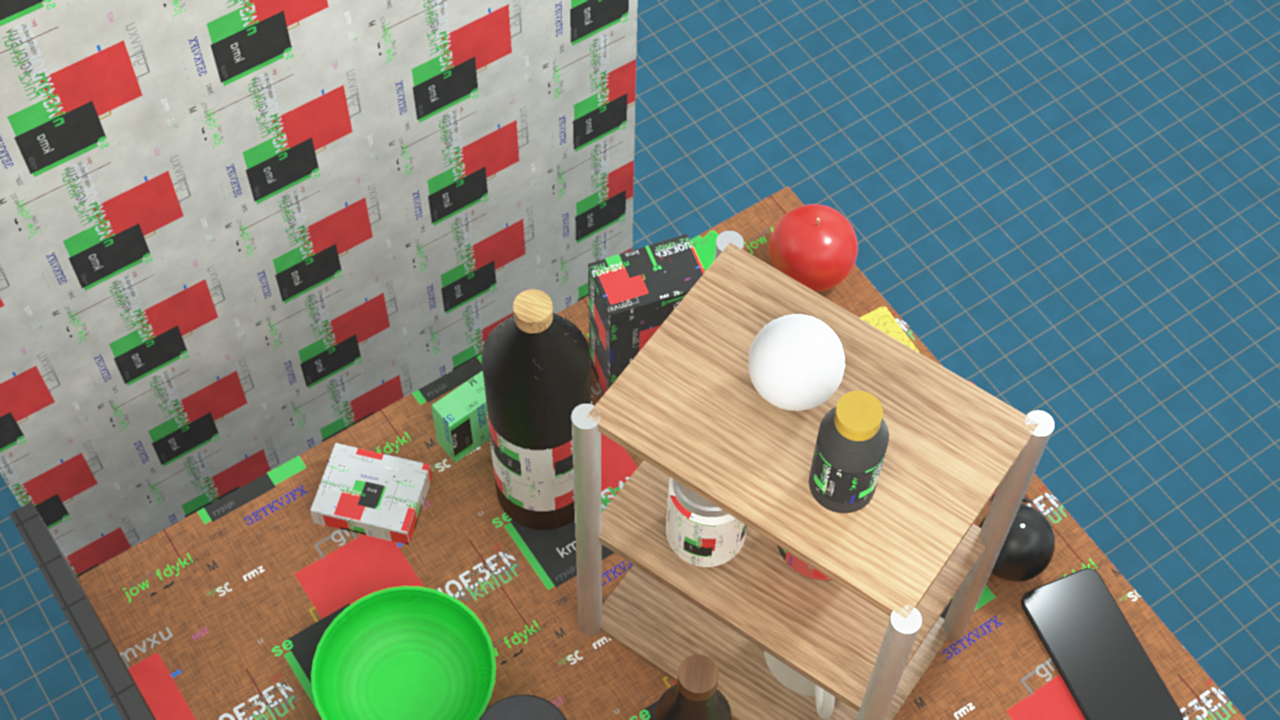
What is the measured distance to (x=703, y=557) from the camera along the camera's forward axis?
143.4 cm

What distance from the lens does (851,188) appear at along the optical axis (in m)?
2.703

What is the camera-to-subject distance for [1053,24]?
112.75 inches

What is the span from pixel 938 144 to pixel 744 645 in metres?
1.305

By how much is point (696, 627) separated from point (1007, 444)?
42.3 centimetres

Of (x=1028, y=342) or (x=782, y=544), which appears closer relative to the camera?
(x=782, y=544)

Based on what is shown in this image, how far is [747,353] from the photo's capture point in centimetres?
133.8

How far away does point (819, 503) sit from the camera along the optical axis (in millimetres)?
1277

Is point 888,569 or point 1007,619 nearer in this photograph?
point 888,569

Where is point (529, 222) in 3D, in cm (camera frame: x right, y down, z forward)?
(-13.1, -16.4, 222.5)

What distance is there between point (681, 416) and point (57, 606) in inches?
52.09

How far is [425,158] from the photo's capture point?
2.002 meters

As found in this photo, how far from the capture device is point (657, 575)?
4.765 ft

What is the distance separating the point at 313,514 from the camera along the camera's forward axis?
1668mm

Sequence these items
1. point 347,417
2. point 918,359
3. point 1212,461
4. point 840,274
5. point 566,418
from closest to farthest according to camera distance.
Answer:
1. point 918,359
2. point 566,418
3. point 840,274
4. point 347,417
5. point 1212,461

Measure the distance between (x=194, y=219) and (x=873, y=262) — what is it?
110.1 centimetres

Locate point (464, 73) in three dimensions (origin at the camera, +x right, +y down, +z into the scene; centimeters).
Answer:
(-18.1, -29.5, 192.8)

